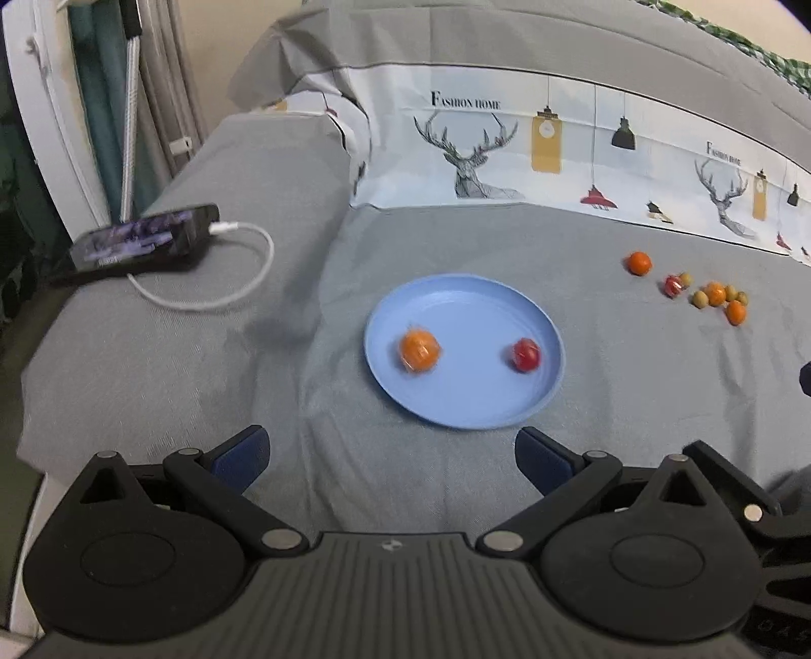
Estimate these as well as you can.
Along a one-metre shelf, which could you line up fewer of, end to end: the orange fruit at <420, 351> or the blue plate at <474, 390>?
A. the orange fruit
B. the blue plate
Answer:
B.
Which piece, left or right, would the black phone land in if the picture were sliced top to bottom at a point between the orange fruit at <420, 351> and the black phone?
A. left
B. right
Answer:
A.
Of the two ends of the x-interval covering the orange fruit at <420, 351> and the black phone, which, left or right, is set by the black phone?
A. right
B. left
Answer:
B.
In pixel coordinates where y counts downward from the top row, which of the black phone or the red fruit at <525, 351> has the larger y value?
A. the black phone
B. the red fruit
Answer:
B.
